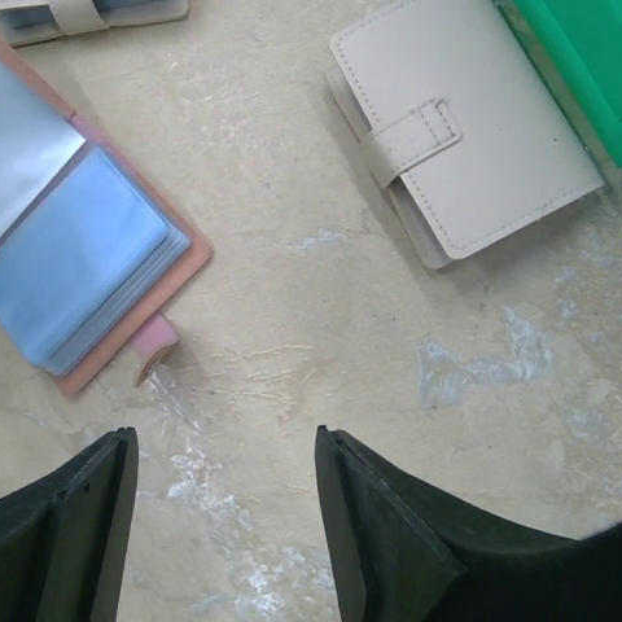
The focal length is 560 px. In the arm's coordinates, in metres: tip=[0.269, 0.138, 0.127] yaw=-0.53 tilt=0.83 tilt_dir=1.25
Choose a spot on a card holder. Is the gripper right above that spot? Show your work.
Card holder: pixel (473, 156)
Spot straight below the gripper: (281, 412)
Offset right in the image ≈ 0.080 m
Offset up in the image ≈ 0.104 m
Image right, in the arm's axes = (cos(yaw), sin(yaw)) = (cos(-0.53), sin(-0.53)) = (0.863, -0.506)
Image up, in the arm's axes = (-sin(yaw), cos(yaw)) = (0.506, 0.863)
Move = offset right · image right + offset up · image up = 0.080 · (0.863, -0.506) + 0.104 · (0.506, 0.863) = (0.122, 0.049) m
New position = tip + move = (0.269, 0.138) + (0.122, 0.049) = (0.391, 0.187) m
Length of the move = √(0.122² + 0.049²) = 0.131 m
Lined up (within 0.02 m)? 0.131 ≥ 0.02, so no
